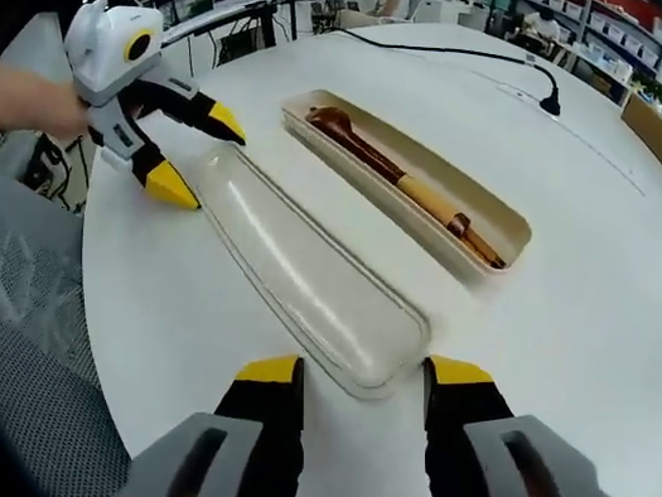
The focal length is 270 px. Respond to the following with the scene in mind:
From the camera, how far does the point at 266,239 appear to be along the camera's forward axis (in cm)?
17.0

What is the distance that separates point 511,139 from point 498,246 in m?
0.161

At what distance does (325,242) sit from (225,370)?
0.097 meters

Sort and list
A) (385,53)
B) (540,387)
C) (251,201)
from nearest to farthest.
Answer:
(540,387) < (251,201) < (385,53)

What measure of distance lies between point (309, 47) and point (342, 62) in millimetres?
146

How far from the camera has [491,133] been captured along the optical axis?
221 millimetres

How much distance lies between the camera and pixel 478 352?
0.386 feet

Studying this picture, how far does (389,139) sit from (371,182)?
0.054 metres

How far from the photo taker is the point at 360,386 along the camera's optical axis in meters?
0.117

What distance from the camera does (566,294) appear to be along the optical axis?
4.90 inches

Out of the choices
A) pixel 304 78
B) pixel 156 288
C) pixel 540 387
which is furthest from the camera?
pixel 304 78

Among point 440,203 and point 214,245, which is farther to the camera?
point 214,245

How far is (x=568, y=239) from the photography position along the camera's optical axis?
5.76 inches

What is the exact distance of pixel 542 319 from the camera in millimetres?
120

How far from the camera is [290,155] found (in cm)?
21.5

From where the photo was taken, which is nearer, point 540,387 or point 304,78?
point 540,387

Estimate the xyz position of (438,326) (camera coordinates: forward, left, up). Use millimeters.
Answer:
(129, -56, -42)

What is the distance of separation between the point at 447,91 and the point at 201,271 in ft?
1.109

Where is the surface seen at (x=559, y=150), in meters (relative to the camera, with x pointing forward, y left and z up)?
(0.206, -0.258, 0.112)

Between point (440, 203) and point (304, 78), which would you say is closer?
point (440, 203)

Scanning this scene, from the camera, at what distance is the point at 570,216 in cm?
15.7

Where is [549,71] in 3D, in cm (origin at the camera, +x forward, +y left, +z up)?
(40.3, -56.3, 47.4)

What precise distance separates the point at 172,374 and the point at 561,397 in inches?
9.01
